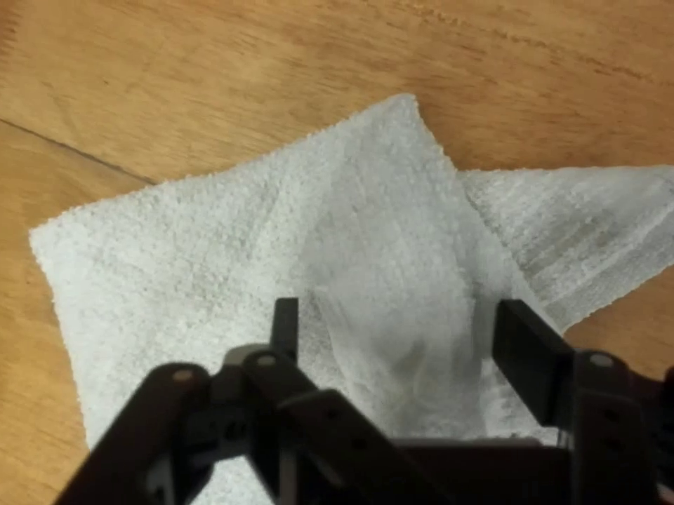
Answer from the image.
closer to camera (pixel (496, 466) vs the towel located at (387, 231)) - pixel (496, 466)
pixel (359, 224) camera distance - 178 millimetres
depth reading for pixel (333, 299) - 185 millimetres
